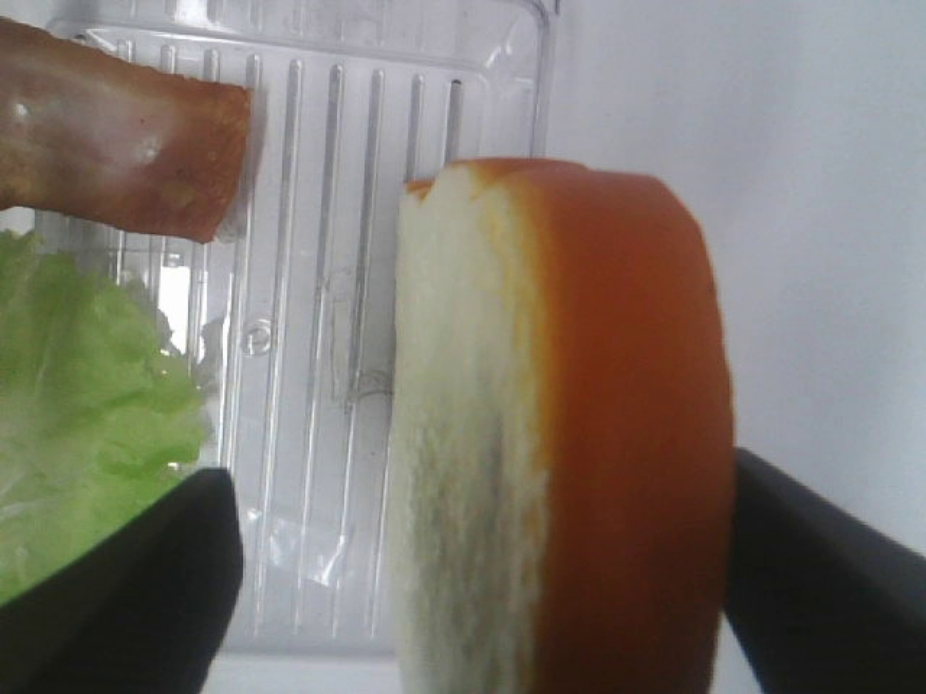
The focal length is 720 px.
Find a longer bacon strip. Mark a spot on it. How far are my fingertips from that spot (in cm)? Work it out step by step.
Where the fingertips would meet: at (464, 509), depth ≈ 12.0 cm
Longer bacon strip: at (133, 148), depth ≈ 18.9 cm
Forward = object depth − fingertip depth = 18.9 − 12.0 = 6.9 cm
Right of the fingertips ≈ -8.6 cm
Down from the fingertips ≈ -7.6 cm
Straight-line distance = √(forward² + right² + down²) = √(6.9² + (-8.6)² + (-7.6)²) = 13.4 cm
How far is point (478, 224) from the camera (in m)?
0.103
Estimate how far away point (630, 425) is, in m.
0.075
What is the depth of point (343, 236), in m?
0.204
